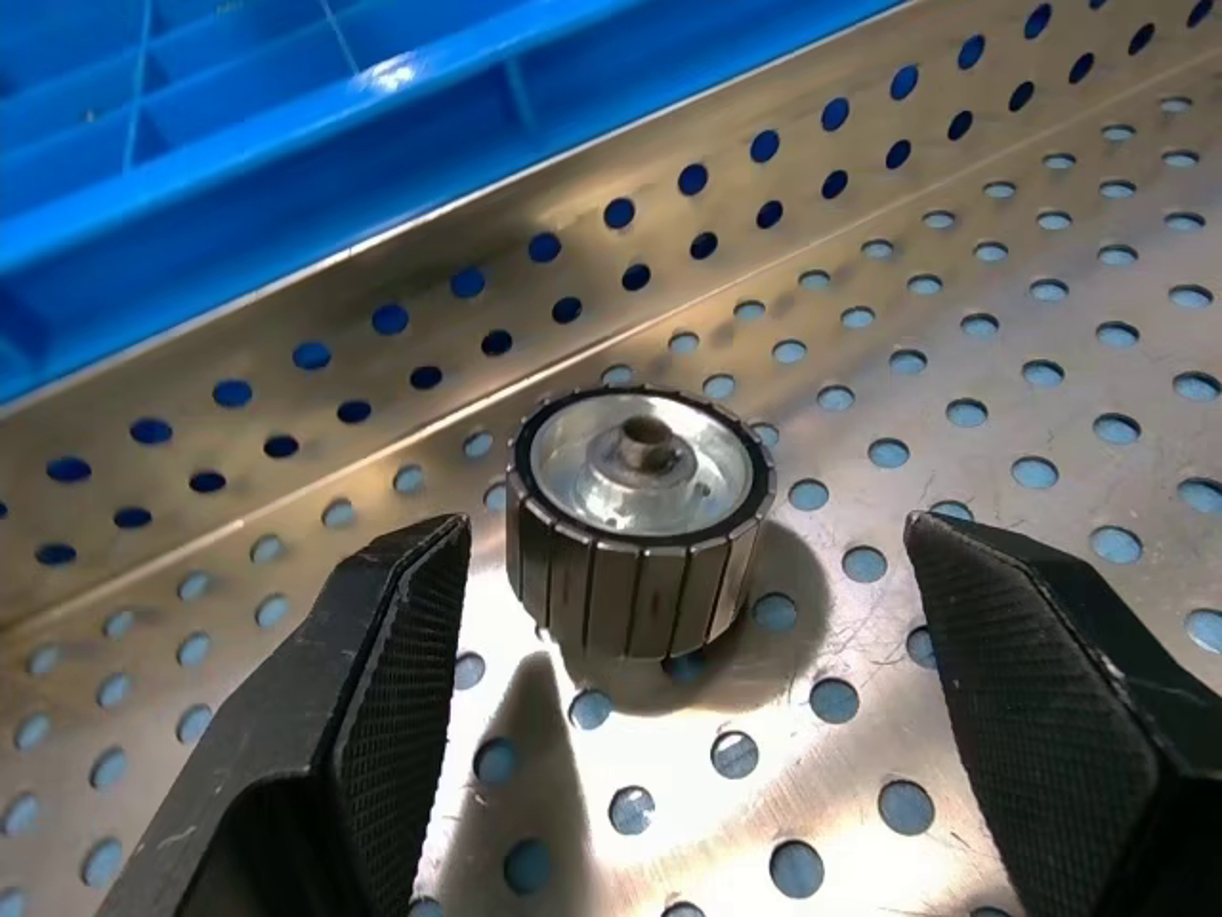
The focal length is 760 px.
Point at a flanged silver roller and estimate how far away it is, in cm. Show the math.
Position in the image: (642, 488)
Opposite edges: (636, 656), (644, 386)
Size in the image = √((644 - 636)² + (656 - 386)²) = 270 px
Physical size ≈ 4.3 cm
Depth = focal length × physical size / size in the image = 760 × 4.3 / 270 = 12.1 cm
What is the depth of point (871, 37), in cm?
14.7
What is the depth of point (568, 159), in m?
0.137
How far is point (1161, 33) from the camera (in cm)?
17.9
